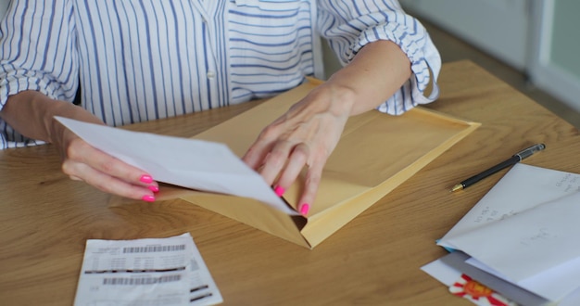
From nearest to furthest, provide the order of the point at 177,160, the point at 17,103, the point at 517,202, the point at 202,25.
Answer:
the point at 177,160
the point at 517,202
the point at 17,103
the point at 202,25

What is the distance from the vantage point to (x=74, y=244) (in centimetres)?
90

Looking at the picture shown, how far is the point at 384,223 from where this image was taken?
911mm

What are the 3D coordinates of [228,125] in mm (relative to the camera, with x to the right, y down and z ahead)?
(-101, -45, 1155)

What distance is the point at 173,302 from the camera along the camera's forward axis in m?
0.79

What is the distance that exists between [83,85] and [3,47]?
8.4 inches

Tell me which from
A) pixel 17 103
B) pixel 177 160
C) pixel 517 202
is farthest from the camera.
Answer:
pixel 17 103

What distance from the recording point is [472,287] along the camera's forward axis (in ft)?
2.59

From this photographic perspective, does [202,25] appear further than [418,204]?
Yes

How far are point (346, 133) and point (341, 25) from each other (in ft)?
0.97

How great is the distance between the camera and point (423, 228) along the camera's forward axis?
0.90 meters

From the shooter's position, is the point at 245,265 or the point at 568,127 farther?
the point at 568,127

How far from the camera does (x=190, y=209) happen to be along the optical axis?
969 millimetres

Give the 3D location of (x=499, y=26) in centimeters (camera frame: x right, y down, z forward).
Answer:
(101, -61, 337)

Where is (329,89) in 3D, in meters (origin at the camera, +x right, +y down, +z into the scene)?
(0.06, -0.09, 1.04)

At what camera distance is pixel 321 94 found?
1.02 m

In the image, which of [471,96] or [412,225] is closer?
[412,225]

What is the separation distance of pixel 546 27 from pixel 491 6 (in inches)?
18.0

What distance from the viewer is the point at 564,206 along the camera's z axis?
2.94 feet

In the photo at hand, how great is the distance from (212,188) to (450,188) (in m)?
0.35

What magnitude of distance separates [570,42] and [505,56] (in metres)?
0.46

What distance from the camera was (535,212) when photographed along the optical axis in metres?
0.89

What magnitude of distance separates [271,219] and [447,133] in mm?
375
